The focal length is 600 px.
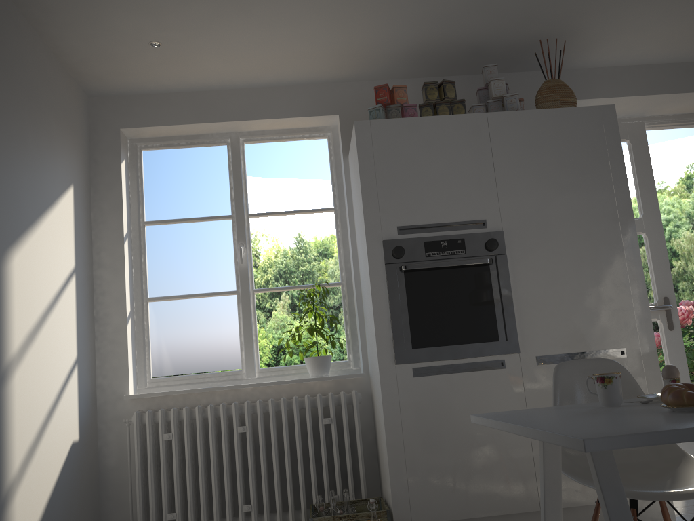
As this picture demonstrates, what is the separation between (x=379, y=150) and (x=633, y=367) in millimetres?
1643

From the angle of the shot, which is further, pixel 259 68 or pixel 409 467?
pixel 259 68

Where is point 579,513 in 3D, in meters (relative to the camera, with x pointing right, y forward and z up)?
(1.10, 2.85, -1.09)

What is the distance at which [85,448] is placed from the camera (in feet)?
10.0

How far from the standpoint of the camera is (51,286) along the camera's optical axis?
2.80 meters

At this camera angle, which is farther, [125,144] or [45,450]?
[125,144]

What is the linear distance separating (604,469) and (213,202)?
2.85m

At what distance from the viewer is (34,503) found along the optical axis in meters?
2.46

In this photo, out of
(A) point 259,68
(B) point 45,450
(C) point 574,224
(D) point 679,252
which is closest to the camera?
(B) point 45,450

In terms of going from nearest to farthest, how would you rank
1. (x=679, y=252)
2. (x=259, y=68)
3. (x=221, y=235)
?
(x=259, y=68) < (x=221, y=235) < (x=679, y=252)

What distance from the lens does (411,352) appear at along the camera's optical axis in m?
2.87

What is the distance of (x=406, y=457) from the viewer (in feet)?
9.20

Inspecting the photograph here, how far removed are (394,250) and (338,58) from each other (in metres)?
1.21

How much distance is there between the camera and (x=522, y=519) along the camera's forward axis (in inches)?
111

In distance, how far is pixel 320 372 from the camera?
3.30 m

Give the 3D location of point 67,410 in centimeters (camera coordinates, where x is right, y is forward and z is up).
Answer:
(-133, 286, -60)

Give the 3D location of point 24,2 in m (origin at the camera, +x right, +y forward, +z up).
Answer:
(-1.42, 2.65, 1.24)

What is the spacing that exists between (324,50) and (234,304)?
1.52 meters

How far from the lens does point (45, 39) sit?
2.92 metres

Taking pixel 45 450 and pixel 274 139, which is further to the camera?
pixel 274 139

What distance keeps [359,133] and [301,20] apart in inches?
24.2

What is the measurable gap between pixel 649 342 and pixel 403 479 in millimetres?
1383

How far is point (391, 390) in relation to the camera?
112 inches
